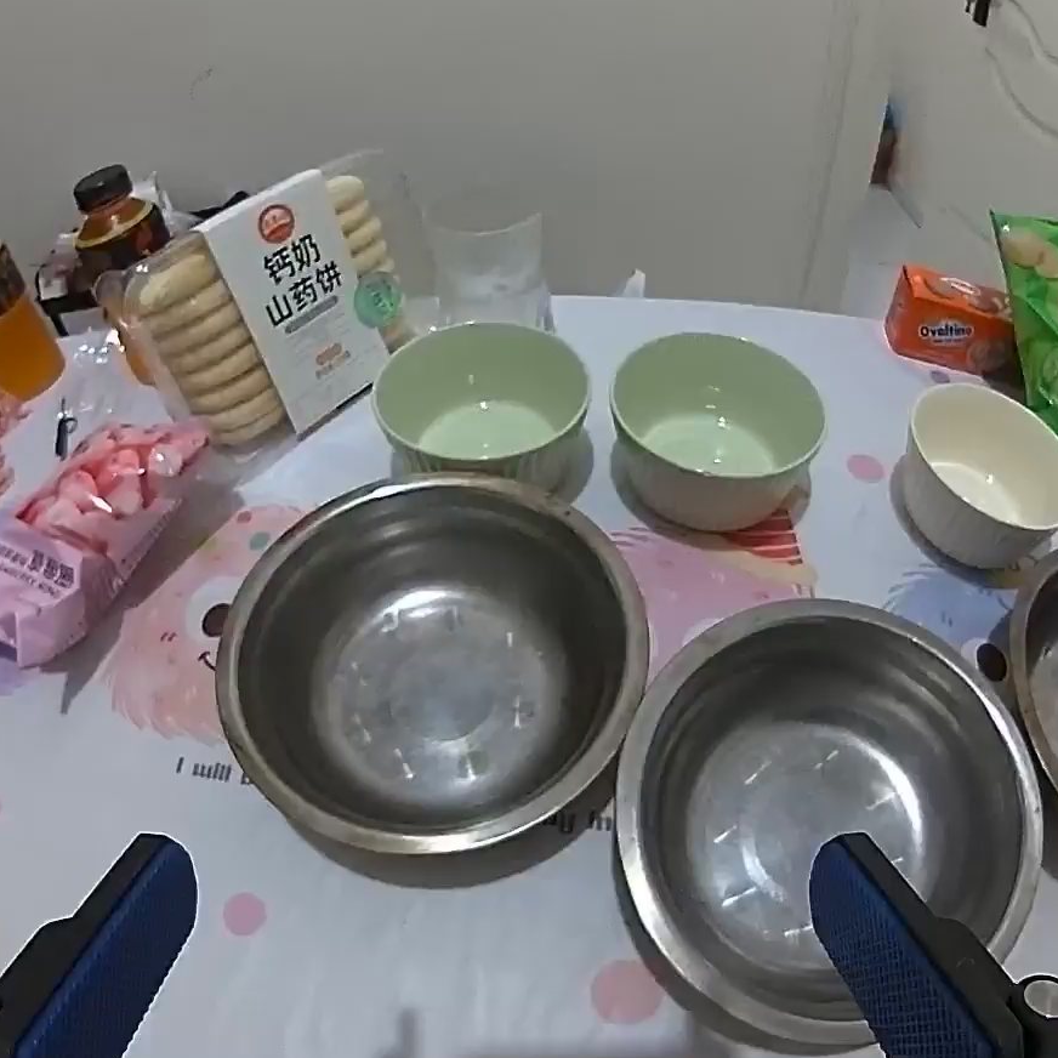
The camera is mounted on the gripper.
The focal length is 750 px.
Using the wrist camera's axes, express the position of the steel bowl located at (436, 657) relative to the pink snack bag located at (64, 553) as left/right, up/down and forward/back distances. Give it in mm. Use signs: + is left and down and forward.
-191, 52, 28
Does the width of the steel bowl located at (436, 657) exceed 94 mm? Return a boolean.
true
If the robot picked up the steel bowl located at (436, 657), which horizontal direction would it need to carry it to reach the orange biscuit box located at (948, 323)?
right
The orange biscuit box located at (948, 323) doesn't move. Which direction in the frame, up or down, does the pink snack bag located at (64, 553) have to travel to reach it?
up
